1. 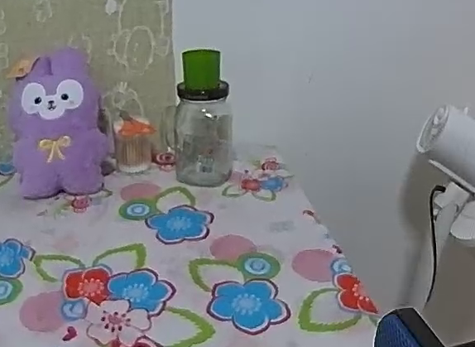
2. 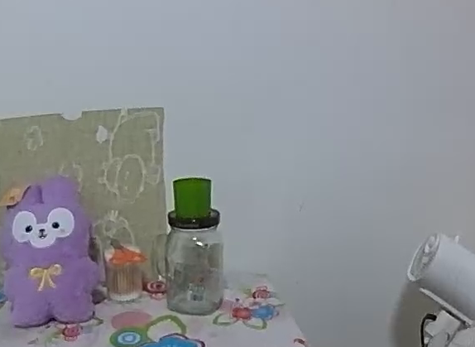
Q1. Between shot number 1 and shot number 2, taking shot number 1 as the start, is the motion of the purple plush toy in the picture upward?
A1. no

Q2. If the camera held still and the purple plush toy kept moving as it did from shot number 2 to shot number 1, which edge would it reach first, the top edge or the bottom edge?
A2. the top edge

